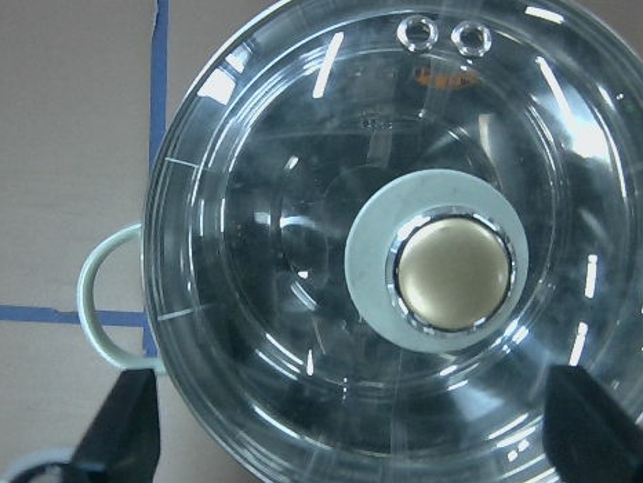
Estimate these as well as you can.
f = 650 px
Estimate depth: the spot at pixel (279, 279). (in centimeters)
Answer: 35.9
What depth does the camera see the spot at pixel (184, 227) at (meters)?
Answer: 0.276
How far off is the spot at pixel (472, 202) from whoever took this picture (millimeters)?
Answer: 221
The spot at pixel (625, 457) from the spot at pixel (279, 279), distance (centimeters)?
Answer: 26.0
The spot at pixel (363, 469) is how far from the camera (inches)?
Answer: 11.4
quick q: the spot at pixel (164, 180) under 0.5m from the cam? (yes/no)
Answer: yes
